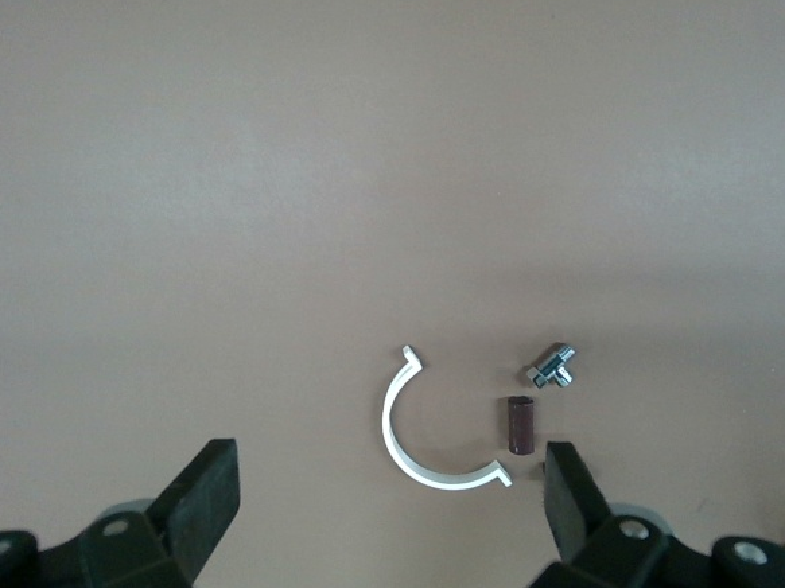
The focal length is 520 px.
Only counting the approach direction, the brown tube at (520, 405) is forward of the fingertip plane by 41.3 centimeters.
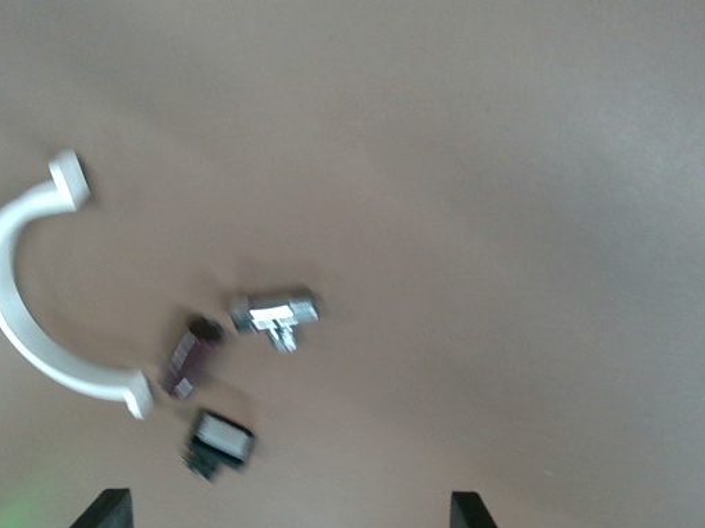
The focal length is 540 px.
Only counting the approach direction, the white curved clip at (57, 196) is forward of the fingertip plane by 18.8 centimeters.
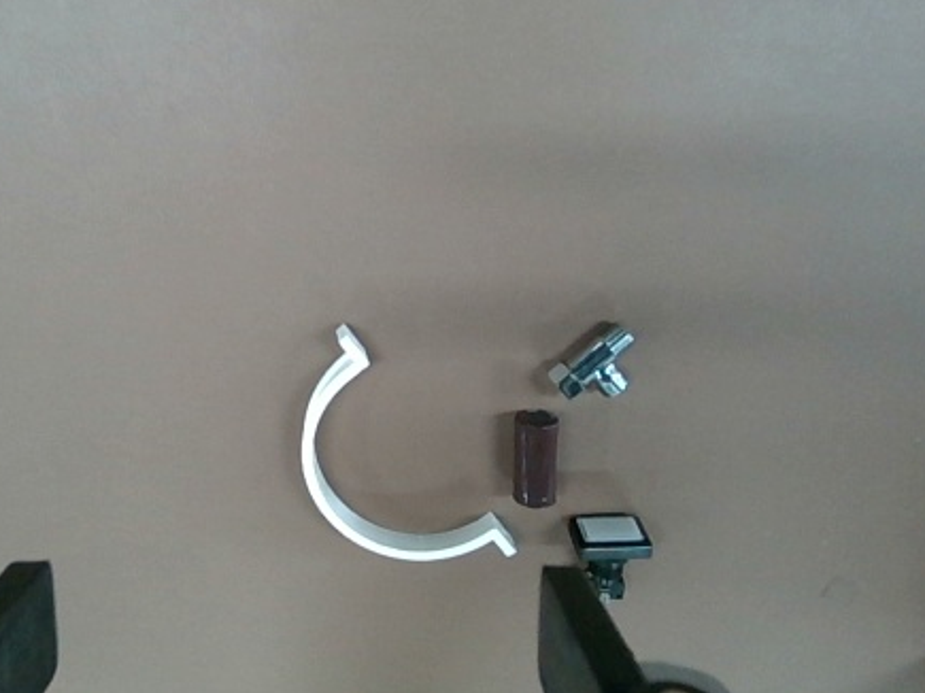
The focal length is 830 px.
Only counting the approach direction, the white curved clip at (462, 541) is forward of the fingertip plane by 39.9 centimeters.
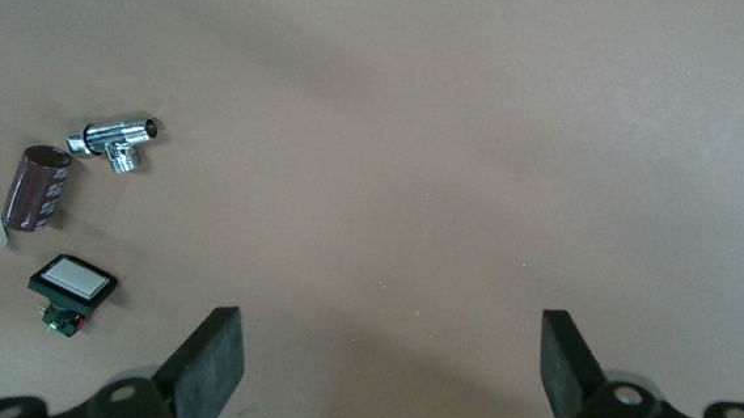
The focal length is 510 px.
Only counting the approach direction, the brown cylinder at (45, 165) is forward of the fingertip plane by 20.5 centimeters.
